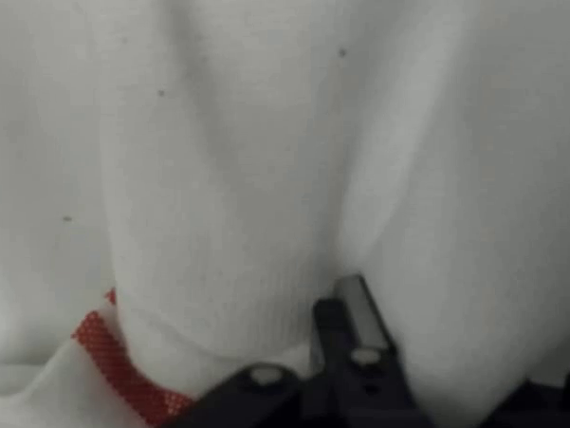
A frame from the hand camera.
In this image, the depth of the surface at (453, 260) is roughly 0.137m.
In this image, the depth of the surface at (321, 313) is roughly 0.158m.
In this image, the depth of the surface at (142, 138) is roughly 0.164m.
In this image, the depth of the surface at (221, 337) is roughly 0.172m.
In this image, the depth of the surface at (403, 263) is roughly 0.147m.
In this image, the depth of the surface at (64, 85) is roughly 0.170m.
